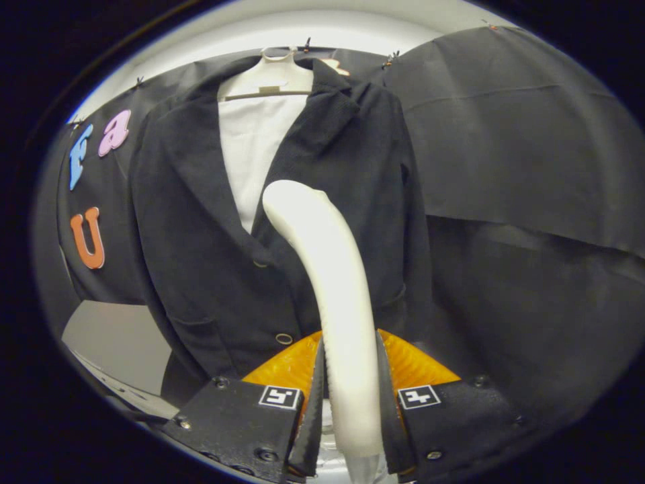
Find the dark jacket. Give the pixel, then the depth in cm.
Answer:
[201,269], 21.3 cm

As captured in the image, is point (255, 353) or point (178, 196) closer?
point (178, 196)

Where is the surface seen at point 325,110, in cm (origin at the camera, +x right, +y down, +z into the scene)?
(-0.4, -17.2, 20.4)

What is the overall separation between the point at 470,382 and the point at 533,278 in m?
0.424

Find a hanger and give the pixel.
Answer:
(273, 76)

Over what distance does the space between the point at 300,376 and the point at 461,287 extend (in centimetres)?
55.4

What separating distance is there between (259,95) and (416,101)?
0.536 metres

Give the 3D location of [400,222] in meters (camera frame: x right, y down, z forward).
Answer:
(0.102, -0.030, 0.272)

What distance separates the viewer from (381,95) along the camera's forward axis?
0.247 m

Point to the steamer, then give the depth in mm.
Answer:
[328,282], 115 mm

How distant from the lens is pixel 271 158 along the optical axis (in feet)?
0.720

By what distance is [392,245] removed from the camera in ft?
0.892

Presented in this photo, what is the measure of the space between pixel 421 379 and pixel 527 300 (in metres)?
0.449

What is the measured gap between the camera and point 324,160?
0.737ft

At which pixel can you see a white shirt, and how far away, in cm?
(252, 154), 21.6 cm

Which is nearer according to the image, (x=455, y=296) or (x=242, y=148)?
(x=242, y=148)

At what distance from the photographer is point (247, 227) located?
8.76 inches

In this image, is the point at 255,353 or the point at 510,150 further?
the point at 510,150

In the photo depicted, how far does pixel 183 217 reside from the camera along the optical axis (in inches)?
7.67

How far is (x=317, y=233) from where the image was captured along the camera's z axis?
0.121m

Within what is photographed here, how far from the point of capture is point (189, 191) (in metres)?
0.181
